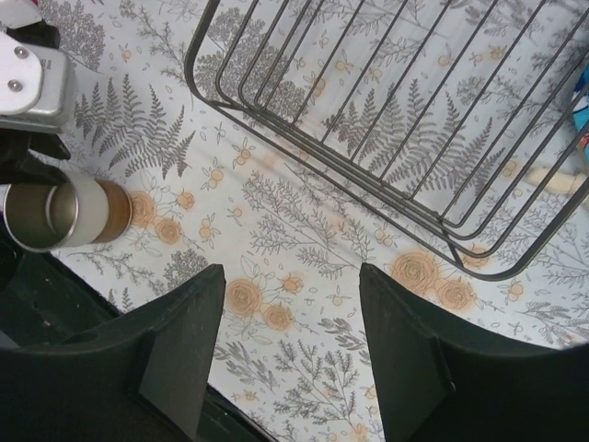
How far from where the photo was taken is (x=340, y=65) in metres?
0.33

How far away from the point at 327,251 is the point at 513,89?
0.21 metres

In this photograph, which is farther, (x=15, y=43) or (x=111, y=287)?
(x=111, y=287)

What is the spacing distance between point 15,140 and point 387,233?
29.4 cm

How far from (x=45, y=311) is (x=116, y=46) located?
32.0 cm

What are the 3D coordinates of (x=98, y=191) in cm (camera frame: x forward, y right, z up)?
(34.3, -18.8, 3.2)

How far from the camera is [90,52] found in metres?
0.38

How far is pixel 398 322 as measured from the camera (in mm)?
94

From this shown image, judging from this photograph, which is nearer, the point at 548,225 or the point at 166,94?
the point at 548,225

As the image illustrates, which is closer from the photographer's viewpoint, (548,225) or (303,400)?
(548,225)

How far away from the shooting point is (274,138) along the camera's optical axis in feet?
1.14

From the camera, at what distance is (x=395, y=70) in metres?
0.32

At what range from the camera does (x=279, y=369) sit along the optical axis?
1.240 ft

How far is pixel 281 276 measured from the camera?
364 millimetres

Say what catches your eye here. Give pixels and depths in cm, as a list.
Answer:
- cup (64, 212): 34.7 cm

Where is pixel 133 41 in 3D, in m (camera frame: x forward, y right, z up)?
(0.365, -0.164, 0.187)

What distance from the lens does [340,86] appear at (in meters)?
0.33

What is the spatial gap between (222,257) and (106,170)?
0.526ft
